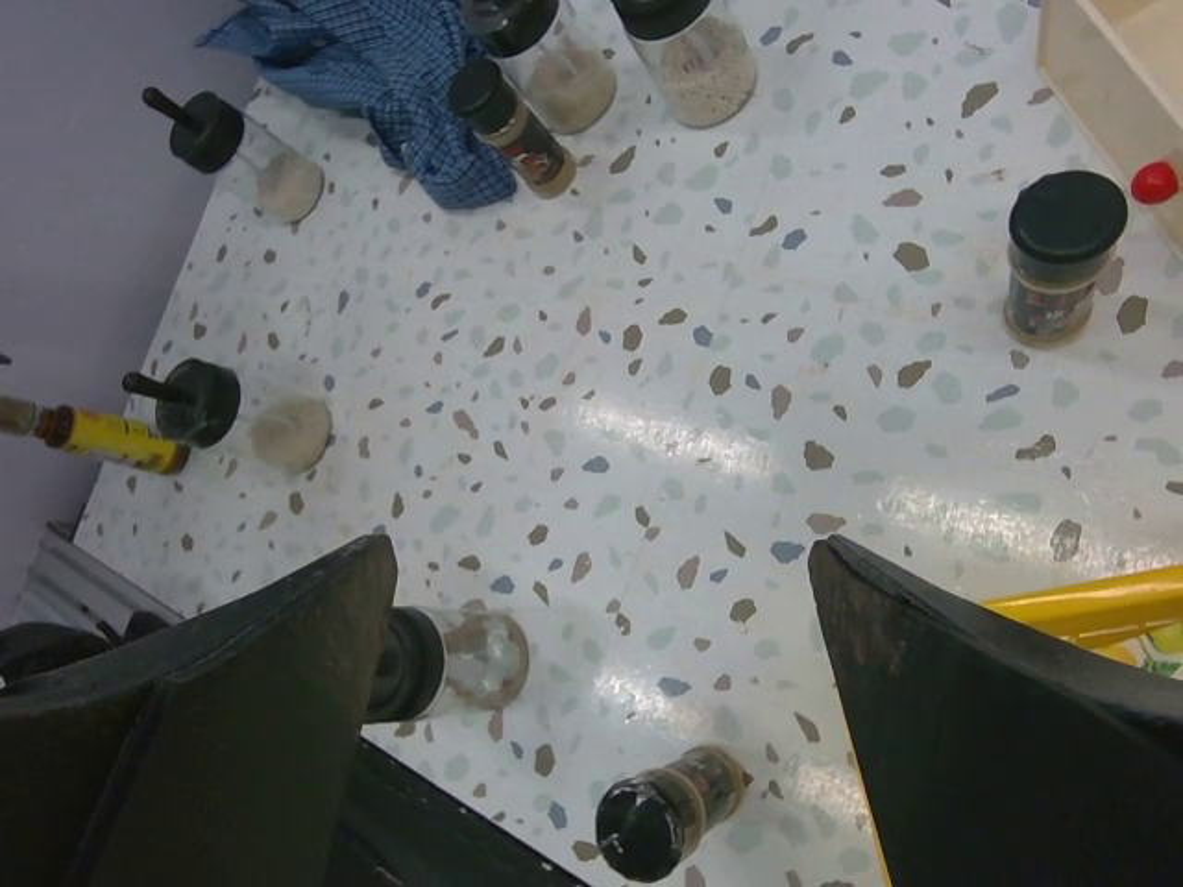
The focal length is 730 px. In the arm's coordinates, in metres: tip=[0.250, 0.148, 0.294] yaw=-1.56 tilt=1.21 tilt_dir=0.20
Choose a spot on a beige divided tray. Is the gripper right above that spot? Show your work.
Beige divided tray: at (1111, 54)
Spot straight below the gripper: (842, 622)
Error right in the picture ≈ 0.156 m
Error up in the picture ≈ 0.243 m
Picture right, in the arm's axes = (cos(yaw), sin(yaw)) = (cos(-1.56), sin(-1.56)) = (0.011, -1.000)
Picture up, in the arm's axes = (-sin(yaw), cos(yaw)) = (1.000, 0.011)
Move = error right × picture right + error up × picture up = 0.156 × (0.011, -1.000) + 0.243 × (1.000, 0.011) = (0.245, -0.153) m
Goal = tip + move = (0.250, 0.148) + (0.245, -0.153) = (0.495, -0.005) m
Length of the move = √(0.245² + (-0.153)²) = 0.289 m
Lined up (within 0.02 m)? 0.289 ≥ 0.02, so no
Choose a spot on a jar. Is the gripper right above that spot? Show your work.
Jar: at (692, 47)
Spot straight below the gripper: (842, 622)
Error right in the picture ≈ -0.040 m
Error up in the picture ≈ 0.331 m
Picture right, in the arm's axes = (cos(yaw), sin(yaw)) = (cos(-1.56), sin(-1.56)) = (0.011, -1.000)
Picture up, in the arm's axes = (-sin(yaw), cos(yaw)) = (1.000, 0.011)
Move = error right × picture right + error up × picture up = -0.040 × (0.011, -1.000) + 0.331 × (1.000, 0.011) = (0.331, 0.044) m
Goal = tip + move = (0.250, 0.148) + (0.331, 0.044) = (0.581, 0.192) m
Length of the move = √(0.331² + 0.044²) = 0.334 m
Lined up (within 0.02 m)? 0.334 ≥ 0.02, so no
